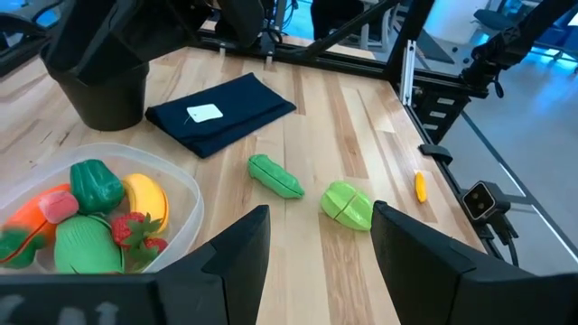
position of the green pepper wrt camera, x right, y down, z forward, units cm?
(-19.2, 2.0, 28.2)
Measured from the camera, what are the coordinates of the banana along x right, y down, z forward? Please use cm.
(-15.1, 3.6, 30.2)
